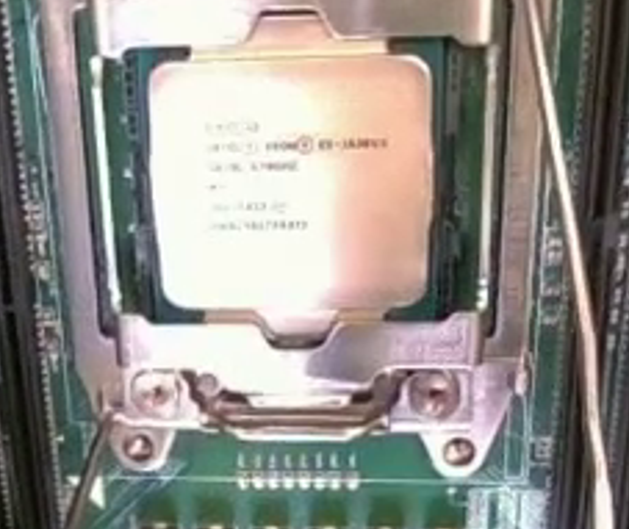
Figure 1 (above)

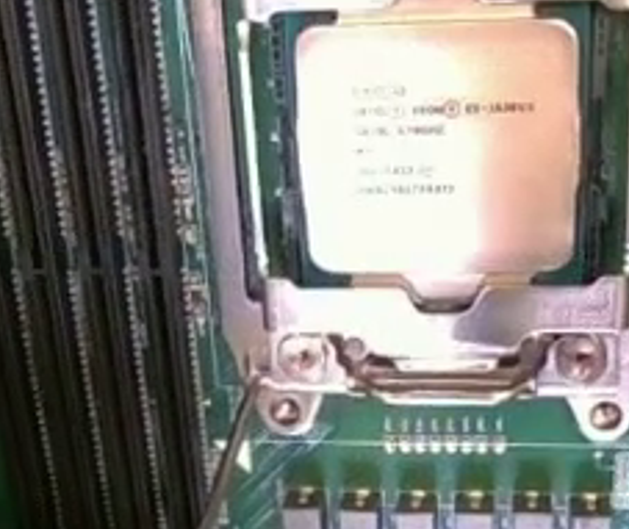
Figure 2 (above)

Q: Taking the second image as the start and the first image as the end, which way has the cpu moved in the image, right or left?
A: Left.
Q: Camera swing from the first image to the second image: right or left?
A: Left.
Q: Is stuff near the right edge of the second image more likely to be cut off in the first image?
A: No.
